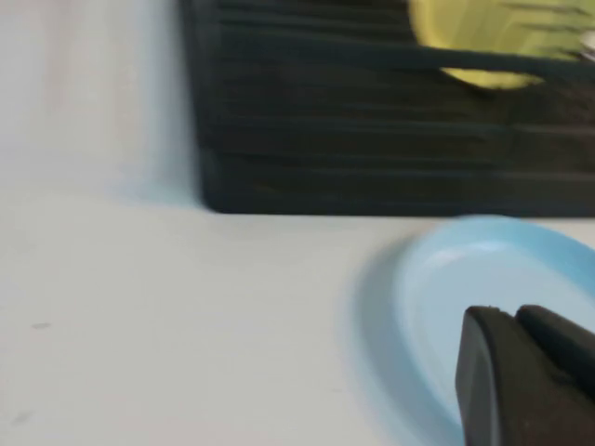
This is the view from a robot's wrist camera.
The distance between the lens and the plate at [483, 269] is 39 centimetres.
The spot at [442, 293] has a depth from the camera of 37 centimetres.
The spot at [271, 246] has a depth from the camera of 37 centimetres.
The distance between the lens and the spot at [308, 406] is 30 centimetres.
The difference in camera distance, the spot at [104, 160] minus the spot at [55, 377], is 11 centimetres.
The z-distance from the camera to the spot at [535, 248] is 40 centimetres.
